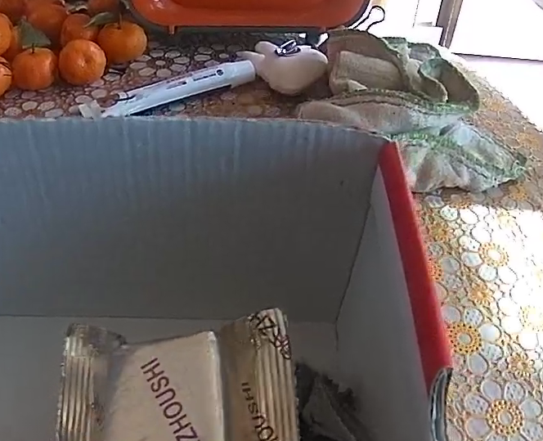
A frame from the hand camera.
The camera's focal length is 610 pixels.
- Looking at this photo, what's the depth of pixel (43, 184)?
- 0.217 meters from the camera.
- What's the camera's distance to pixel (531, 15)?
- Approximately 1.590 meters.
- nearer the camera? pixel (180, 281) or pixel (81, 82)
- Pixel (180, 281) sits closer.
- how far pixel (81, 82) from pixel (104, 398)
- Best guess: 0.283 meters.
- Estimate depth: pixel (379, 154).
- Pixel (379, 154) sits about 0.214 meters away.
